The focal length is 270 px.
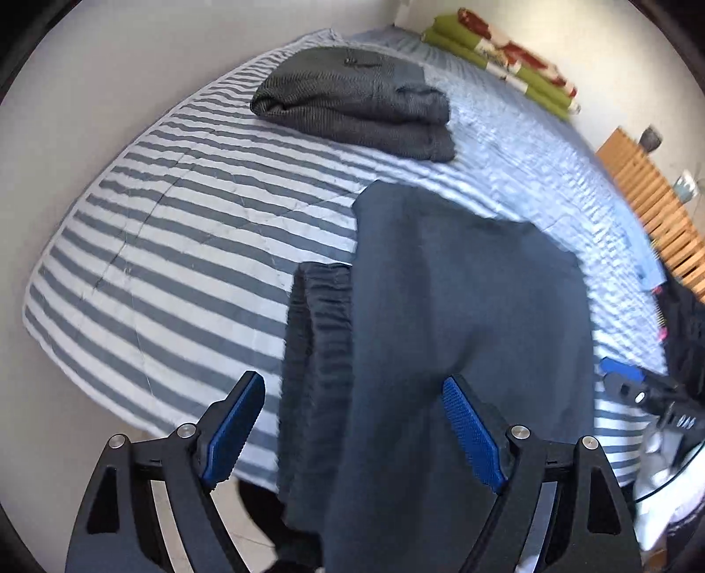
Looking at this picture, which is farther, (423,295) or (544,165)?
(544,165)

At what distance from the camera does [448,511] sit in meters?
0.10

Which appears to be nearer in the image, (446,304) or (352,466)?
(352,466)

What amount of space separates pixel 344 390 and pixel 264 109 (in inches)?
11.05

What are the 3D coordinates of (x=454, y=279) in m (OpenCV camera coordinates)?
(0.063, -0.011, 0.160)

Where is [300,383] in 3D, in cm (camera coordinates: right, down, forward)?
(-2.6, 4.4, 13.3)

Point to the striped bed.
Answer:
(176,247)

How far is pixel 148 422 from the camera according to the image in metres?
0.12

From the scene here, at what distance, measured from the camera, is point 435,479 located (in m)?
0.11

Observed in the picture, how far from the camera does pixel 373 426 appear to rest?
0.12m

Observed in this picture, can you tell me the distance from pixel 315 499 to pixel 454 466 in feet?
0.23

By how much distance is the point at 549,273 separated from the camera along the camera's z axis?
18.7cm

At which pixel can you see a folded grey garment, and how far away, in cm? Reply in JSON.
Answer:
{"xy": [353, 102], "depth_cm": 21.7}

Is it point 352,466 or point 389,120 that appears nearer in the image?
point 352,466

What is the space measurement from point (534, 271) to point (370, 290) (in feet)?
0.47

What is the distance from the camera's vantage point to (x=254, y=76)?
0.997ft

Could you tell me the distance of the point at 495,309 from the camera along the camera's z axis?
0.16m

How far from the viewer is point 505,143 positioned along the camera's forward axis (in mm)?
347
